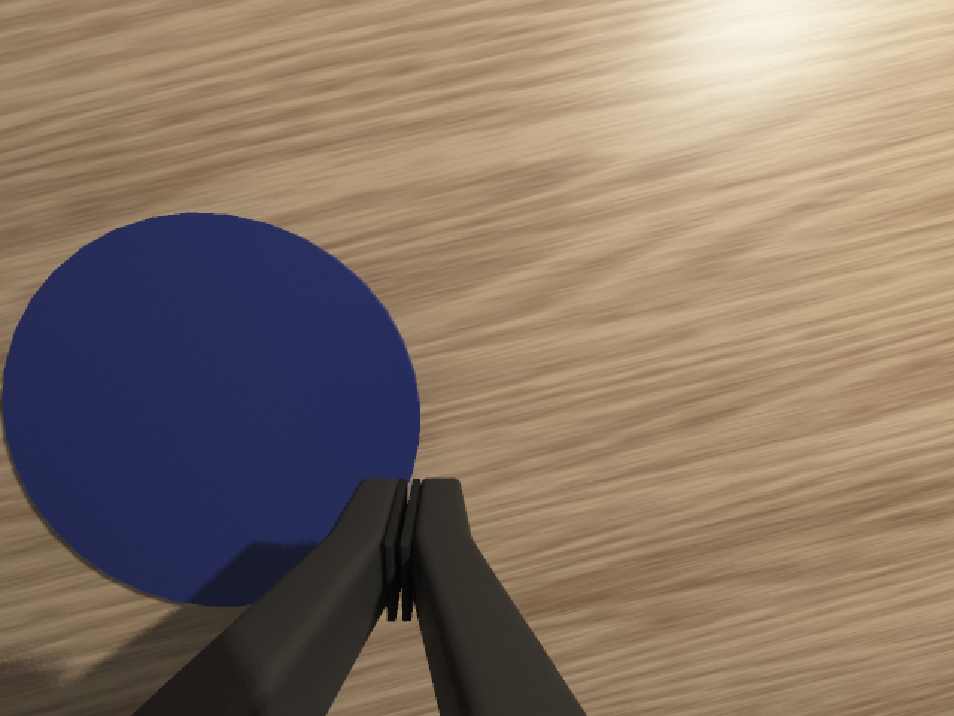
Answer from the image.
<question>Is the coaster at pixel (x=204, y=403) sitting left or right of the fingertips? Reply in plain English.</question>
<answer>left</answer>
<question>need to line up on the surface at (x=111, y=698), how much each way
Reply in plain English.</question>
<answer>Jog 9.2cm to the left and 8.1cm down.</answer>
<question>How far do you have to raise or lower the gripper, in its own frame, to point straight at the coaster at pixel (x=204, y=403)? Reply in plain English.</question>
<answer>Go 0.6cm up.</answer>
